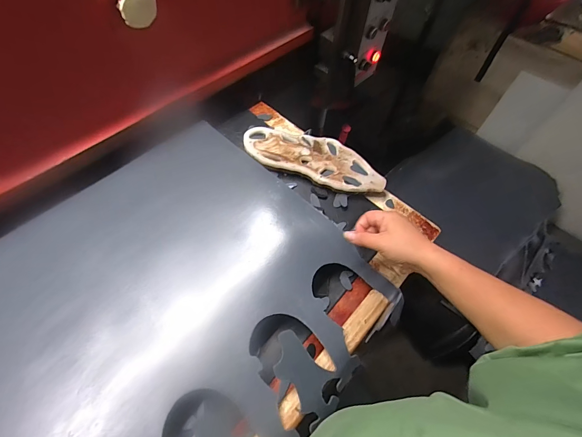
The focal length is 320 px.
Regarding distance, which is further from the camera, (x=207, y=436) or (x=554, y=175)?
(x=554, y=175)

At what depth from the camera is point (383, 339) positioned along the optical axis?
1513 mm

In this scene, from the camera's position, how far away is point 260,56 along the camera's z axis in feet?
2.259

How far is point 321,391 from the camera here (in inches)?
16.27

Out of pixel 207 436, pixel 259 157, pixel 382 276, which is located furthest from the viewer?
pixel 259 157

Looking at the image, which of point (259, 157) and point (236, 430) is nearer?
point (236, 430)

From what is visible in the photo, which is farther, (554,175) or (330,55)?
(554,175)

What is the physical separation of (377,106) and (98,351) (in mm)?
2054

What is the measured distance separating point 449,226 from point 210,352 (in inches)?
68.79

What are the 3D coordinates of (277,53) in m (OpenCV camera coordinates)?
(-0.030, -0.364, 0.699)

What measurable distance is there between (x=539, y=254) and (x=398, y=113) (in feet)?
3.557

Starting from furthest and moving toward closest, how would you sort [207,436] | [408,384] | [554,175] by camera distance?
[554,175], [408,384], [207,436]

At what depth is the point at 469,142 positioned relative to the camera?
1.711 m

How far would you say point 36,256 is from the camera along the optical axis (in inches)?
17.86

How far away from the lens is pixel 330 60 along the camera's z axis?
2.546ft

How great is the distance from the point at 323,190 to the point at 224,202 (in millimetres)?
190

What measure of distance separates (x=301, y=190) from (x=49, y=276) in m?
0.416

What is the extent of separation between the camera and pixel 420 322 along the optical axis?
1.383m

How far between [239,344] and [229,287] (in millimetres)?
79

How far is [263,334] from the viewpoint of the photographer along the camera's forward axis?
427mm

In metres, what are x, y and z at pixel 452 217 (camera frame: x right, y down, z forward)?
(0.921, -0.008, 1.809)

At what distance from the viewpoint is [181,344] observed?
40.6 cm

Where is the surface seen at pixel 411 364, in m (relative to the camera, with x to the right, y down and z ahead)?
(0.553, 0.672, 1.457)
